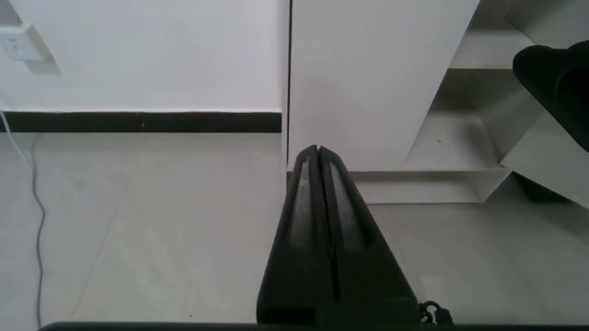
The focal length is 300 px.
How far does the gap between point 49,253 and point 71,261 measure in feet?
0.175

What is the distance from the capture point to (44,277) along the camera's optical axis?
0.567 meters

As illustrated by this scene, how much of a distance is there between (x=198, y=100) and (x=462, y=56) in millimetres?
562

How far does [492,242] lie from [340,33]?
1.902 ft

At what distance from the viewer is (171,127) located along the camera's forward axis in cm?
76.8

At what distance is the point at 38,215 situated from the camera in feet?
2.114

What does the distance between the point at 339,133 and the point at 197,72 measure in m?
0.371

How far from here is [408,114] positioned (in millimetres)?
485

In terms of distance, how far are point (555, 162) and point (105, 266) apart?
0.862 meters

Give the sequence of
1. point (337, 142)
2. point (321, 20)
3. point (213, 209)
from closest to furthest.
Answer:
point (321, 20)
point (337, 142)
point (213, 209)

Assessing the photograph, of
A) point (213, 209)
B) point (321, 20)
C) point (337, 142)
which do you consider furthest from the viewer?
point (213, 209)

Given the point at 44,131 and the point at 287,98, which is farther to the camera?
the point at 44,131

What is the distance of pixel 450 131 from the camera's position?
2.153 feet

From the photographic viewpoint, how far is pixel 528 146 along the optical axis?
53.6 centimetres

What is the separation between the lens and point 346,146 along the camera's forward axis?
532 millimetres

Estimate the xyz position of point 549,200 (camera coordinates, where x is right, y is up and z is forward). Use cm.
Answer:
(63.2, -7.8, 71.9)

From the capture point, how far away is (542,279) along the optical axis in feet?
1.995

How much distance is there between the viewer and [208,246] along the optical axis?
0.615 metres

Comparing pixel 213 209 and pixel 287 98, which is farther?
pixel 213 209

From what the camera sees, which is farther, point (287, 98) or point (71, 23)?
point (71, 23)

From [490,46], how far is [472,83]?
0.619 ft

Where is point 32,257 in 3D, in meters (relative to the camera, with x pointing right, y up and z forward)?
(-0.515, -0.177, 0.591)

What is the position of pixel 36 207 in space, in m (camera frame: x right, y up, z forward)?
(-0.563, -0.085, 0.656)
